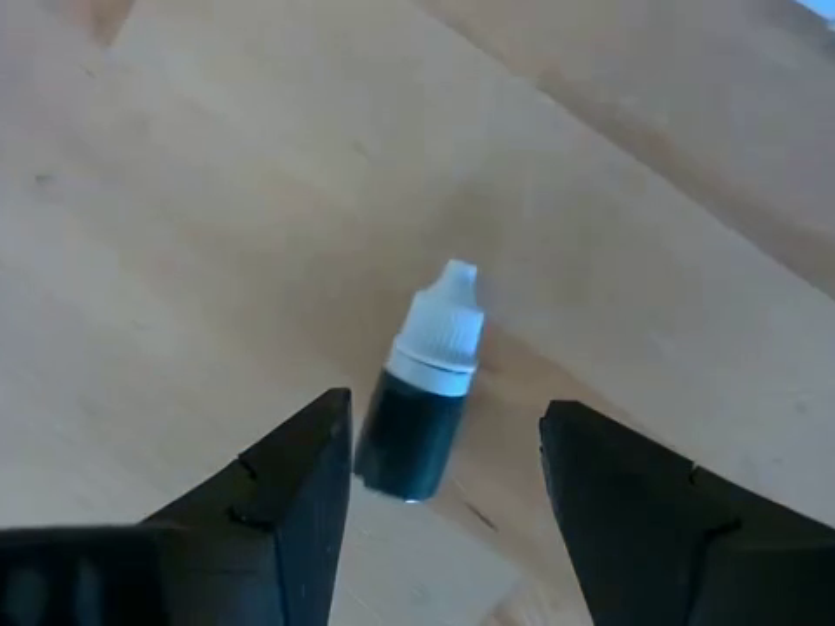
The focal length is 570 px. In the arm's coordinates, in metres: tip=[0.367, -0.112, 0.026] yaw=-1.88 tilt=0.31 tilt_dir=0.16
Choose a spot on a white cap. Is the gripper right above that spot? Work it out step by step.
White cap: at (434, 355)
Going straight down, the gripper lands at: (454, 413)
Offset right in the picture ≈ -0.004 m
Offset up in the picture ≈ 0.012 m
Picture right, in the arm's axes = (cos(yaw), sin(yaw)) = (cos(-1.88), sin(-1.88)) = (-0.304, -0.953)
Picture up, in the arm's axes = (-sin(yaw), cos(yaw)) = (0.953, -0.304)
Move = offset right × picture right + offset up × picture up = -0.004 × (-0.304, -0.953) + 0.012 × (0.953, -0.304) = (0.013, 0.000) m
Goal = tip + move = (0.367, -0.112) + (0.013, 0.000) = (0.380, -0.112) m
Distance to move = √(0.013² + 0.000²) = 0.013 m
Lined up (within 0.02 m)? 0.013 < 0.02, so yes
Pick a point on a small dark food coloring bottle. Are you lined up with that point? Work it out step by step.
Small dark food coloring bottle: at (418, 400)
Going straight down, the gripper lands at: (454, 413)
Offset right in the picture ≈ -0.007 m
Offset up in the picture ≈ 0.003 m
Picture right, in the arm's axes = (cos(yaw), sin(yaw)) = (cos(-1.88), sin(-1.88)) = (-0.304, -0.953)
Picture up, in the arm's axes = (-sin(yaw), cos(yaw)) = (0.953, -0.304)
Move = offset right × picture right + offset up × picture up = -0.007 × (-0.304, -0.953) + 0.003 × (0.953, -0.304) = (0.005, 0.006) m
Goal = tip + move = (0.367, -0.112) + (0.005, 0.006) = (0.372, -0.106) m
Distance to move = √(0.005² + 0.006²) = 0.008 m
Lined up (within 0.02 m)? 0.008 < 0.02, so yes
